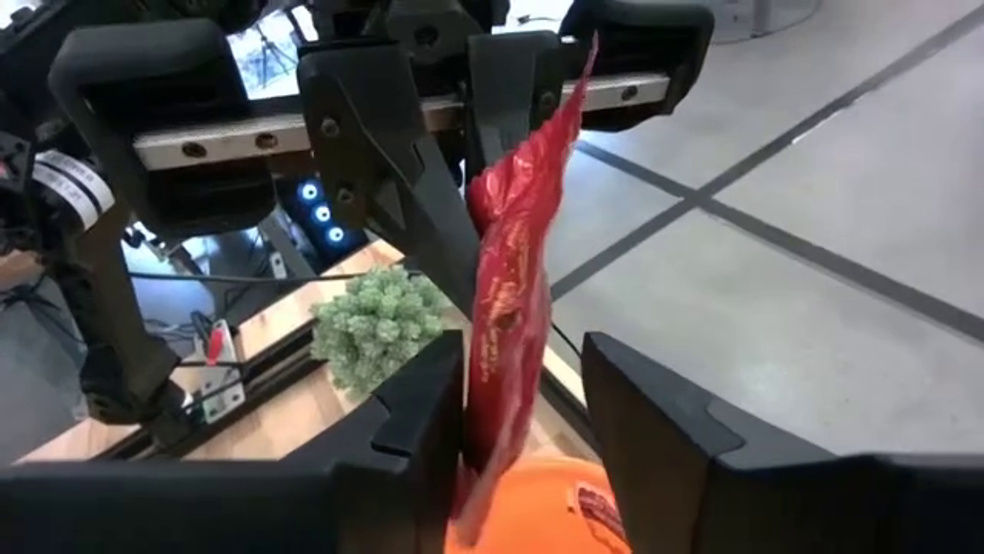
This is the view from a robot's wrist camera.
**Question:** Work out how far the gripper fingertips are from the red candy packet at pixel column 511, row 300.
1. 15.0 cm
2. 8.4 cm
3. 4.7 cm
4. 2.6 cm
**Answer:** 4

